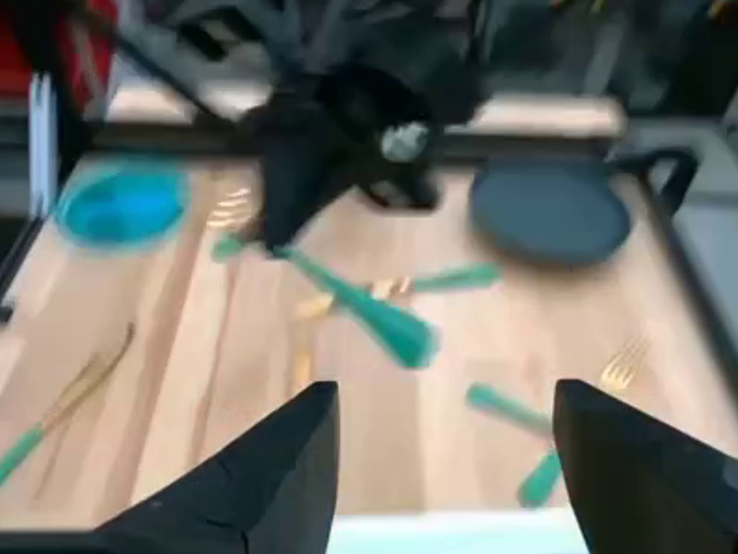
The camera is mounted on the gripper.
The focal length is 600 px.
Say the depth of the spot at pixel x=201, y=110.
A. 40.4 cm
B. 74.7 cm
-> B
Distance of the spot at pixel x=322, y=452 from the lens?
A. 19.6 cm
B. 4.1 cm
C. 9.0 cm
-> C
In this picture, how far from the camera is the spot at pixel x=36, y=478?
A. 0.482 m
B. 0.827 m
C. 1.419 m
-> A
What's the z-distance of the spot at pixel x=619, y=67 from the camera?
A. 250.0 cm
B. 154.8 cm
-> A
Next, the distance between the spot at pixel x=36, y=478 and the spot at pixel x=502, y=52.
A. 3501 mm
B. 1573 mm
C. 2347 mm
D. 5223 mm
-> C
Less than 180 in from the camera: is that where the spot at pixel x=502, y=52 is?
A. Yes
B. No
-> A
